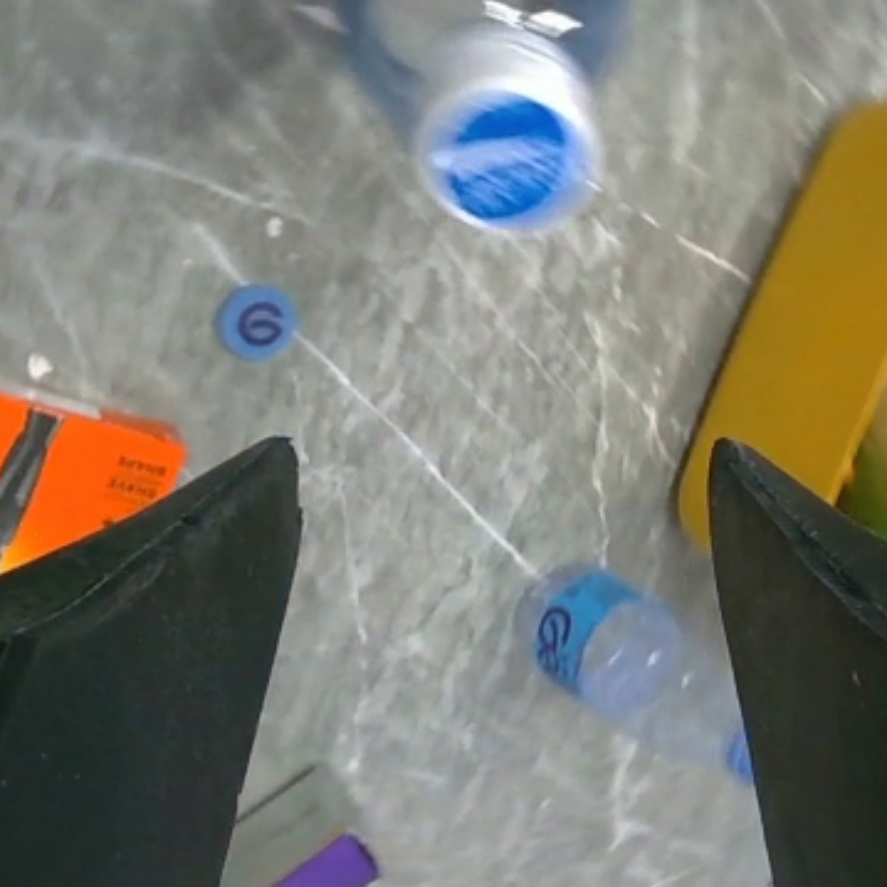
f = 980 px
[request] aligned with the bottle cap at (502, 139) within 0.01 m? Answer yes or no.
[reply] no
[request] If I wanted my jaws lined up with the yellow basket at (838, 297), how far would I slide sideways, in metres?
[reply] 0.156 m right
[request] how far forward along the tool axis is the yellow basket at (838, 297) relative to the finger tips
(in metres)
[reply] 0.250 m
